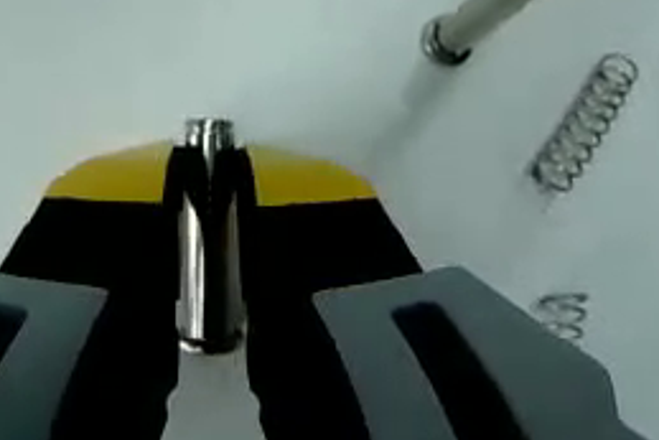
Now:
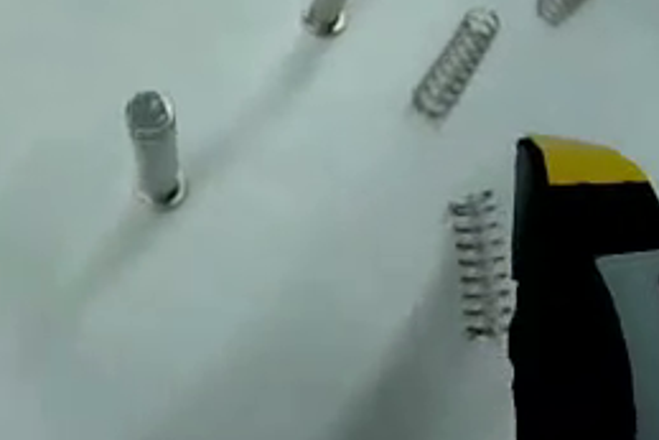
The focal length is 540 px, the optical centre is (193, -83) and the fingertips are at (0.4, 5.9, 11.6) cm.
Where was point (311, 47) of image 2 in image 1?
[432, 78]
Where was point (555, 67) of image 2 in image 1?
out of view
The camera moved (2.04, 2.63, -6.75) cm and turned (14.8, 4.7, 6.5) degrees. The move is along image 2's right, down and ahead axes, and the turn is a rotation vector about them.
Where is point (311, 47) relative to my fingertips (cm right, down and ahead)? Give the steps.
In image 1: (432, 78)
Lens distortion: large, but it has little effect on this depth
Corrected for the turn = (432, 78) rotated by (-14.8, -4.7, -6.5) degrees = (430, 207)
Shift in y = 207 − 47 = 160 px
Pixels from centre = 207 − (-83) = 290 px
Depth = (focal length × move down − pixels from centre × move ahead) / shift = (540 × 2.63 − 290 × (-6.75)) / 160 = (1420.2 − (-1957.5)) / 160 = 3377.7 / 160 = 21.1 cm
Right of the camera ≈ 4.8 cm
Down from the camera ≈ 5.3 cm
From the fingertips = (right, down, depth) − fingertips = (4.8, 5.3, 21.1) − (0.4, 5.9, 11.6) = (4.4, -0.6, 9.5) cm
Is that point where the fingertips would close? no
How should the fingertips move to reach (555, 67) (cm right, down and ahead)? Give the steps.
In image 1: out of view, so can't triangulate
Depth by eye ≈ 18.9 cm
Right of the camera ≈ 15.7 cm
Down from the camera ≈ 6.5 cm
From the fingertips = (right, down, depth) − fingertips = (15.7, 6.5, 18.9) − (0.4, 5.9, 11.6) = (15.3, 0.6, 7.3) cm
Is that point where the fingertips would close? no
